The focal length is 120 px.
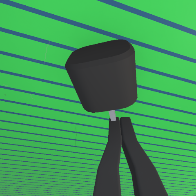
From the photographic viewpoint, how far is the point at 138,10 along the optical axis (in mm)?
76

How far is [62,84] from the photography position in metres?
0.113

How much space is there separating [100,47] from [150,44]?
0.039 meters

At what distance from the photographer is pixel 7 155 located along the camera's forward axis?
0.201 metres

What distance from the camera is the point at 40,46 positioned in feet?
0.305

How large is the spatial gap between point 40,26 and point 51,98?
6.3 centimetres

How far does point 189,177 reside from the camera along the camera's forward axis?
0.806 feet

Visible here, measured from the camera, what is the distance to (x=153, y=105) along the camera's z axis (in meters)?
0.125

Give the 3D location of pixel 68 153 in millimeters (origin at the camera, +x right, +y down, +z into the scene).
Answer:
(-46, 86, 193)

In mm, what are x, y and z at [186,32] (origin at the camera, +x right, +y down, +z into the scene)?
(62, -45, 81)

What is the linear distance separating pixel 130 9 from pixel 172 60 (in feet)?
0.165

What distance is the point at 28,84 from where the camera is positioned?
0.115m

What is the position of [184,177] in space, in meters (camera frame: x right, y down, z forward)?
(0.180, 0.165, 0.243)

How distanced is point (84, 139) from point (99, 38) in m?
0.128

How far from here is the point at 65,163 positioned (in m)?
0.213

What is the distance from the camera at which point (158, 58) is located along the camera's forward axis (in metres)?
0.094
